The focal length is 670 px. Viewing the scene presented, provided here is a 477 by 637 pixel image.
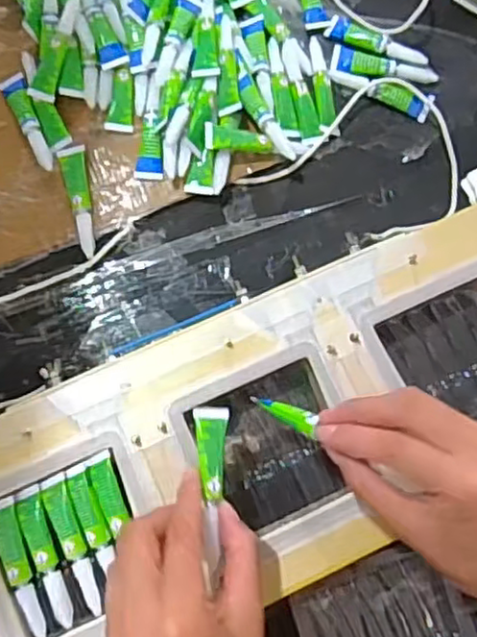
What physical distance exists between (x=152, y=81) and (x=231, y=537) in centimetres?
32.0

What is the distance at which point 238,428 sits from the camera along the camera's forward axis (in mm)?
464

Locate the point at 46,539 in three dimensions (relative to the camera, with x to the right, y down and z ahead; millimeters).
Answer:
(-116, 131, 416)

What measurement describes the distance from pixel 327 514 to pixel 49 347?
8.52 inches

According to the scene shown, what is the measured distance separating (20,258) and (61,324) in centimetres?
5.6

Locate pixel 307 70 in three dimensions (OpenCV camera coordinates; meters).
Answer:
(0.053, -0.192, 0.502)

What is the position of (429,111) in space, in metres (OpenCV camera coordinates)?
(0.145, -0.158, 0.496)

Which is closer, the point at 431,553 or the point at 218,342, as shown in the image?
the point at 431,553

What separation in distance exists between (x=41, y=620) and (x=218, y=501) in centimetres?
13.3

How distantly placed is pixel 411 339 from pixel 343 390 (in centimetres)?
5.9

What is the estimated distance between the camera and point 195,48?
48.6 centimetres

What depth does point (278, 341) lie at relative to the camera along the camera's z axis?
43.7cm

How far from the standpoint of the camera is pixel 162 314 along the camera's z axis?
47.5cm

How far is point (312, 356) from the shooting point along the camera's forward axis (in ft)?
1.432

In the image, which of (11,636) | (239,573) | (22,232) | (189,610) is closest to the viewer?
(189,610)

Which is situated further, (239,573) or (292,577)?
(292,577)

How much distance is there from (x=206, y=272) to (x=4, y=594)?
23.6cm

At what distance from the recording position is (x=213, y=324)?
0.439 meters

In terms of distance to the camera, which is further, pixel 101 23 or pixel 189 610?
pixel 101 23

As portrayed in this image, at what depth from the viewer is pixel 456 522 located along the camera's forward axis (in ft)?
1.105

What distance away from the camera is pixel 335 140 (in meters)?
0.498

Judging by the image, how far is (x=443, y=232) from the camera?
0.450 metres

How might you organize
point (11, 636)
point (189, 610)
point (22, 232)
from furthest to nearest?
point (22, 232) → point (11, 636) → point (189, 610)
